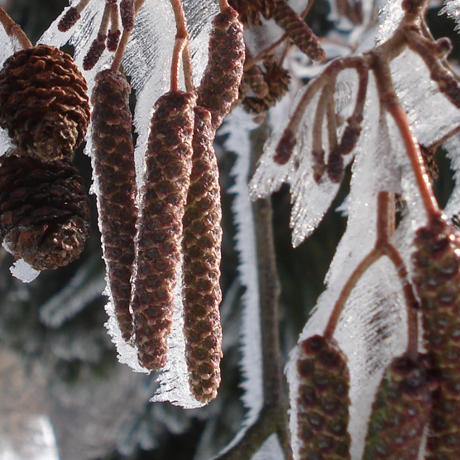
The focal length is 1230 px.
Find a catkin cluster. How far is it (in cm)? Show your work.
Position in the image: (167, 211)
Opposite edges: (160, 368), (222, 11)
Span in the image = √((222 − 160)² + (368 − 11)²) = 362 px
Physical span ≈ 6.0 cm
Depth = focal length × physical span / span in the image = 1230 × 6.0 / 362 = 20.4 cm
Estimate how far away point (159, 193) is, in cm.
19.3
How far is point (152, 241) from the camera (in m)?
0.190
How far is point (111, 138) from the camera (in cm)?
20.7
